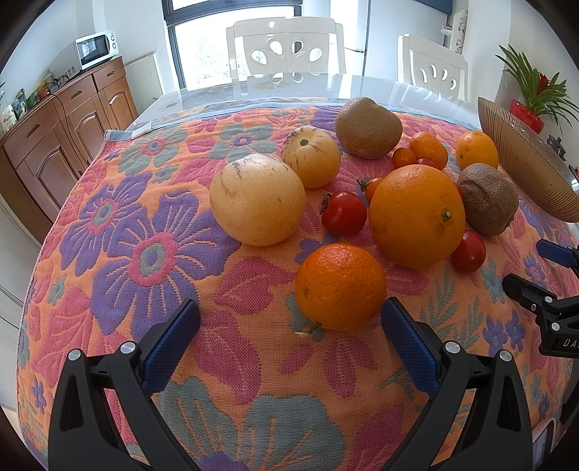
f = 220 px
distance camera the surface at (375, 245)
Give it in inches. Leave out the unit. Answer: 5.2
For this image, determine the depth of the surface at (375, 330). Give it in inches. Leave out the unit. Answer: 4.0
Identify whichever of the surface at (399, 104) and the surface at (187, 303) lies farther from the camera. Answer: surface at (399, 104)
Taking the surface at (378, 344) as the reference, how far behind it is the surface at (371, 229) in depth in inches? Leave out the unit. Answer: 0.9
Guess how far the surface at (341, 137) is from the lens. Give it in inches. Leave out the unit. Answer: 6.9
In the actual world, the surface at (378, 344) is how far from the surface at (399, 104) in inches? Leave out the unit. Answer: 15.5
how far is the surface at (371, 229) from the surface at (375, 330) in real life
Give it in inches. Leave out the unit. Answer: 2.2
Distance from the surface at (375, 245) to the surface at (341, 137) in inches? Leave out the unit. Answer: 4.0
